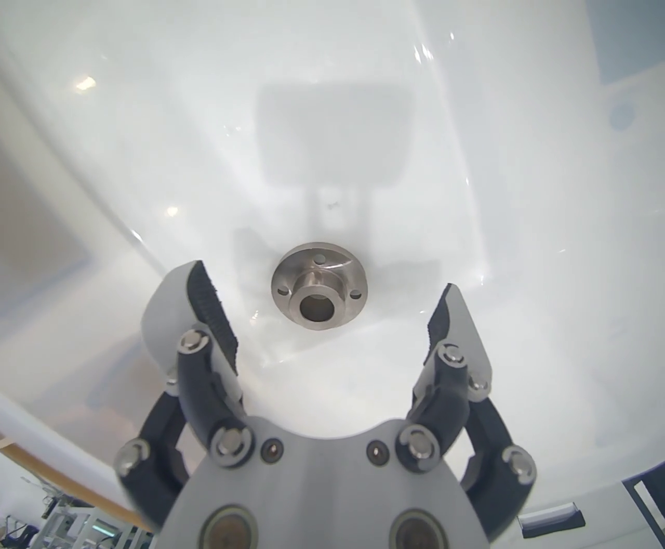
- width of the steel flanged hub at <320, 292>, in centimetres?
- Around 5.4 cm
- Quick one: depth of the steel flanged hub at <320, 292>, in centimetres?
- Around 12.9 cm
